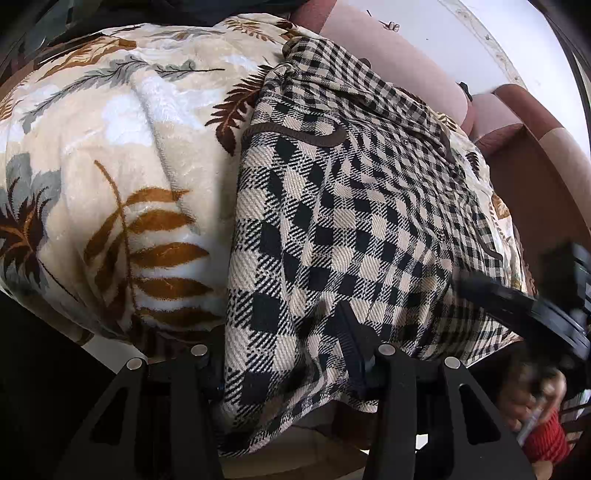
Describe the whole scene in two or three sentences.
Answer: A black and cream checked piece of clothing lies over a cream blanket printed with brown and grey leaves. Black gripper parts reach in from the bottom of the view, and at the right a hand with a red cuff holds another black device. Pinkish and brown cushioned surfaces are visible behind the blanket.
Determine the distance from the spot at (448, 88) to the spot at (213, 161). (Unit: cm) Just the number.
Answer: 92.2
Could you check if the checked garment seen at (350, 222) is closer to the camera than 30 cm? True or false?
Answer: True
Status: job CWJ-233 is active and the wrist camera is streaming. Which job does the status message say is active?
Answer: The active job is CWJ-233.
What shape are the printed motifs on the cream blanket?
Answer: Leaf-shaped
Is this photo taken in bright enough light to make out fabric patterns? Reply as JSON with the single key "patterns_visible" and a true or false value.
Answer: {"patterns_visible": true}
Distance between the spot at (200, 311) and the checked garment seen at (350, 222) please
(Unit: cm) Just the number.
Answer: 10.7
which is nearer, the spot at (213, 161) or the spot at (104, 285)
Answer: spot at (104, 285)
